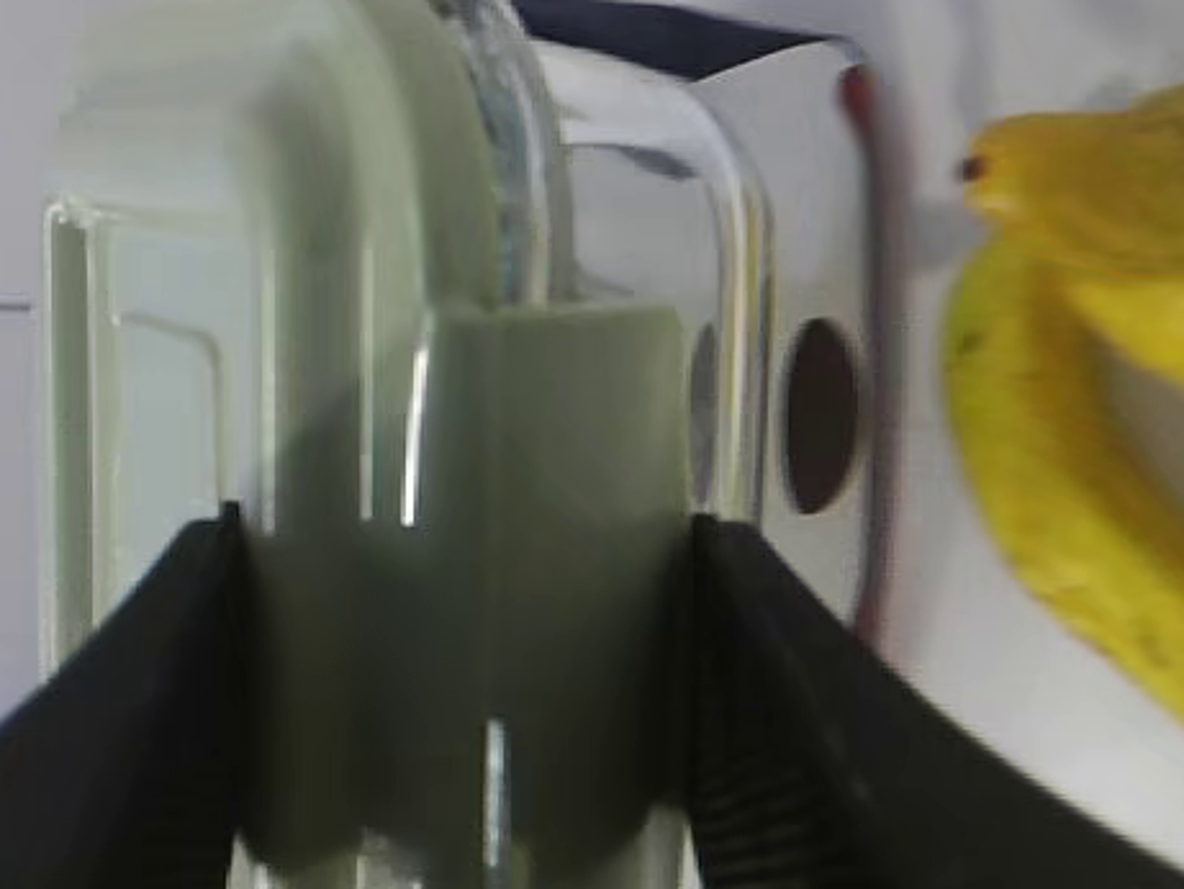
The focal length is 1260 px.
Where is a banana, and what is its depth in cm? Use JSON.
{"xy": [1095, 538], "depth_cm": 27.4}
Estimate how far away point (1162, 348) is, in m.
0.245
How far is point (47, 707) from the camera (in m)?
0.083
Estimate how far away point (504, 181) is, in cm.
10.0
